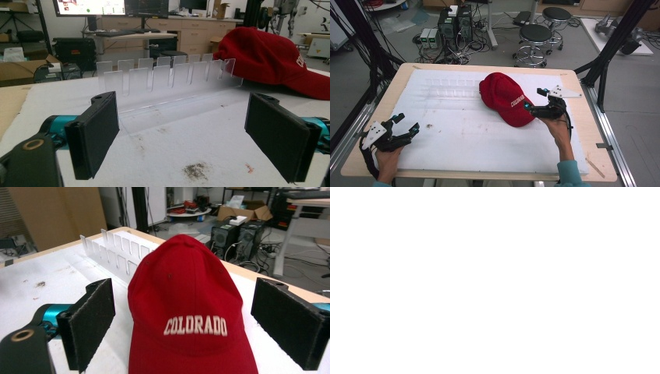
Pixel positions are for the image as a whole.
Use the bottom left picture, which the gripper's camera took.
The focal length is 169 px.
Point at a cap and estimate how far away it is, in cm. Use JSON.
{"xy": [187, 311], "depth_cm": 19.8}
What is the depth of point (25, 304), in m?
0.339
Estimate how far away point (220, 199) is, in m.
3.038
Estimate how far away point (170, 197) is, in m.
2.906
